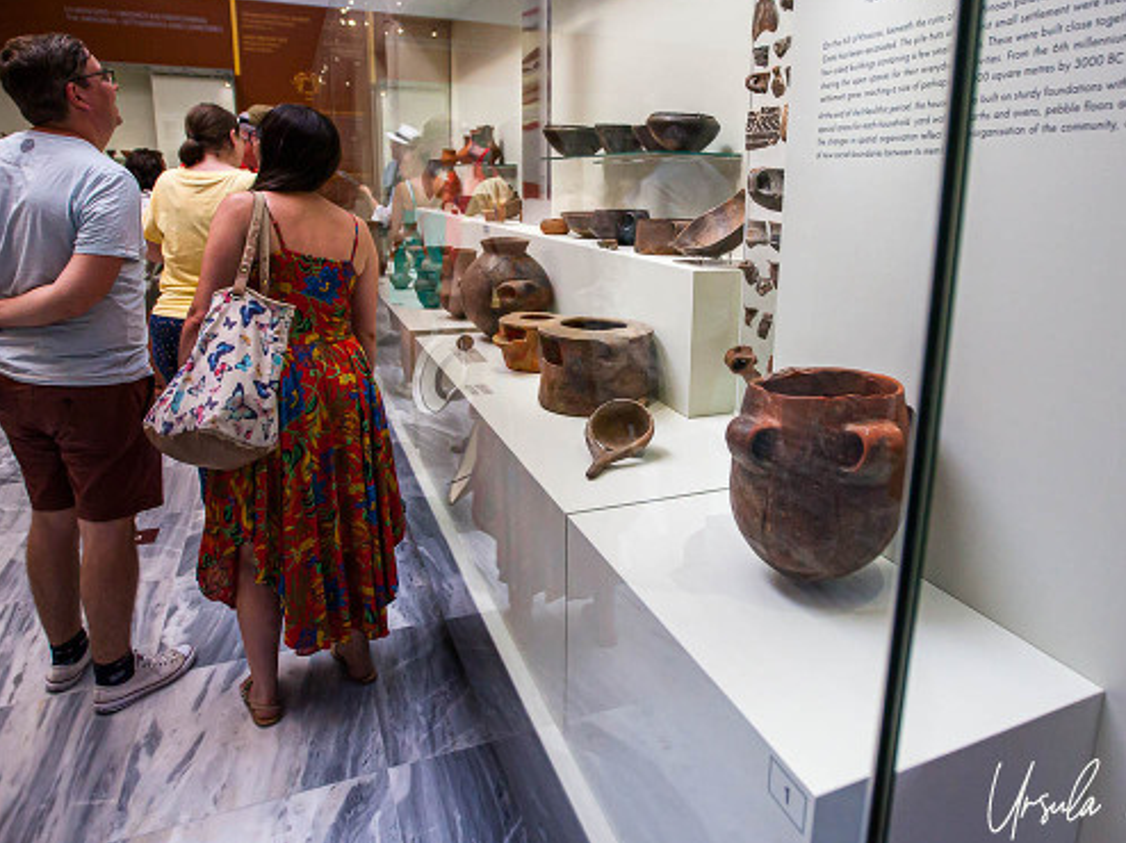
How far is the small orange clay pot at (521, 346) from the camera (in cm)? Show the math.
Edges: (500, 318), (556, 318)
Physical size ≈ 16.7 cm
Size in pixels = 556 - 500 = 56 px
Focal length ≈ 760 px
Distance from the camera = focal length * physical size / size in pixels = 760 * 16.7 / 56 = 226.6 cm
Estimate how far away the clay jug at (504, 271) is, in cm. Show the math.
Edges: (490, 237), (490, 337)
Physical size ≈ 33.0 cm
Size in pixels = 337 - 237 = 100 px
Distance from the camera = focal length * physical size / size in pixels = 760 * 33.0 / 100 = 250.8 cm
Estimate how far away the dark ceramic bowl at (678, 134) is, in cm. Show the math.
Edges: (645, 126), (721, 126)
Physical size ≈ 20.9 cm
Size in pixels = 721 - 645 = 76 px
Distance from the camera = focal length * physical size / size in pixels = 760 * 20.9 / 76 = 209.0 cm
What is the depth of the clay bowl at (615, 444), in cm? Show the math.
Edges: (645, 403), (586, 478)
Physical size ≈ 21.5 cm
Size in pixels = sqrt((645 - 586)^2 + (478 - 403)^2) = 95 px
Distance from the camera = focal length * physical size / size in pixels = 760 * 21.5 / 95 = 172.0 cm
